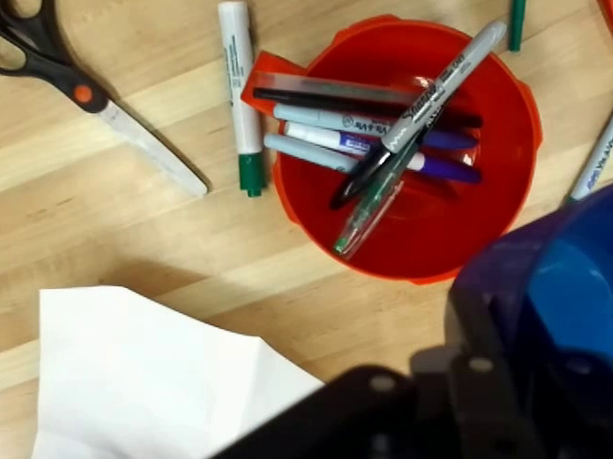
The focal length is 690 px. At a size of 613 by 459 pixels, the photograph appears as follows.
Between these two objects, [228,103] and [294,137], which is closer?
[294,137]

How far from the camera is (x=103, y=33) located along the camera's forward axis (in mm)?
463

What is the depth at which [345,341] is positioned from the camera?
1.546 ft

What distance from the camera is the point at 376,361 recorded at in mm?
469

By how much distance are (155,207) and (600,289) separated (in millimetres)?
327

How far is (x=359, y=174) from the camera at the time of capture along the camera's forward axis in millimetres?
381

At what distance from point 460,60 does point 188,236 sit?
22.6cm

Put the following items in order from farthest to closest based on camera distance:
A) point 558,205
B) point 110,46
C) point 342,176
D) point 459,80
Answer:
point 110,46 → point 558,205 → point 342,176 → point 459,80

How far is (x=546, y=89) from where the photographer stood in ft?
1.383

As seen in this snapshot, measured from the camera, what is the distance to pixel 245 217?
46.9 centimetres

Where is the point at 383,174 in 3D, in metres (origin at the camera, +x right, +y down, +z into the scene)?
(0.043, -0.030, 0.378)

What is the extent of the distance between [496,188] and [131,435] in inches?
12.10

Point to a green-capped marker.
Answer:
(237, 78)

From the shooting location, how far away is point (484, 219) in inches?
15.77

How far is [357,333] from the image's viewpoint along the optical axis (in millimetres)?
469

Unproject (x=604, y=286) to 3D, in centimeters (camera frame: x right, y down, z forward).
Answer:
(10.0, 1.9, 22.1)

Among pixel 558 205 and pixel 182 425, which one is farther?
pixel 182 425

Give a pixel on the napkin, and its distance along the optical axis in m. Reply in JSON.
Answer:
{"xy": [144, 382], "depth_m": 0.475}

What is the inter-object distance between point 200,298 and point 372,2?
0.228 metres
